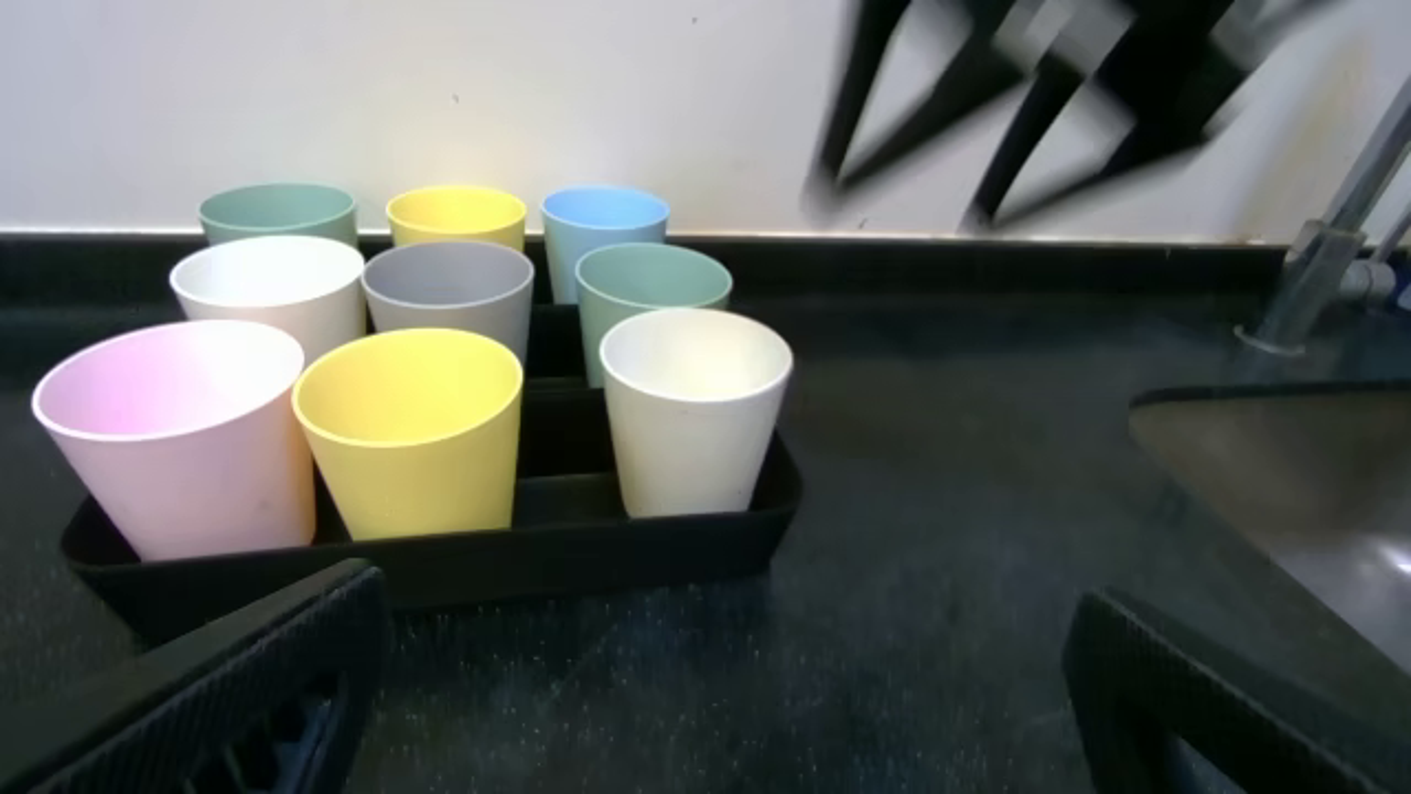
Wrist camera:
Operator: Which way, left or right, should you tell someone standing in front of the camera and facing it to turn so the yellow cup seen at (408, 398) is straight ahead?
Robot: Right
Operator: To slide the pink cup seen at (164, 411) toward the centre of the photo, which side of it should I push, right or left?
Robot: Left
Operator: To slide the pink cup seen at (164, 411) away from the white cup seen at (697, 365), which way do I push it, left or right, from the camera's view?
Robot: Left
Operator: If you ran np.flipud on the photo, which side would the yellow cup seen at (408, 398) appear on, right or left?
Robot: Left
